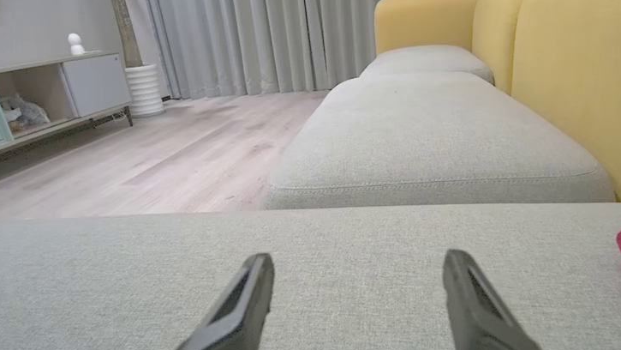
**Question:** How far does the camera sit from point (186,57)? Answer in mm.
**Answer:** about 4044 mm

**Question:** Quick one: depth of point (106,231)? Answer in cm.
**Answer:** about 47.4 cm

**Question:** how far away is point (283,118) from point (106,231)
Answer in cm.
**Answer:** about 239.3 cm

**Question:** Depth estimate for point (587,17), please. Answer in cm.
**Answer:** about 79.5 cm

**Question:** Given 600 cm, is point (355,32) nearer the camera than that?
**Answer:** yes

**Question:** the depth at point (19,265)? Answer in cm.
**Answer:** about 41.4 cm

